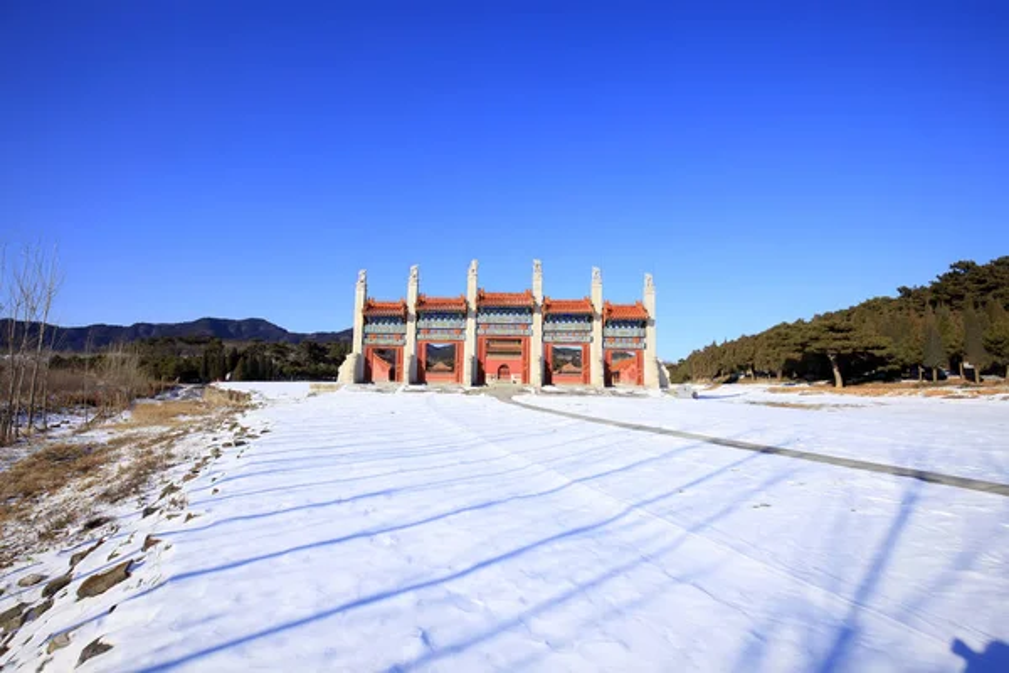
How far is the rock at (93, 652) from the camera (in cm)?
290.8
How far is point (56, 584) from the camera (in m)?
4.648
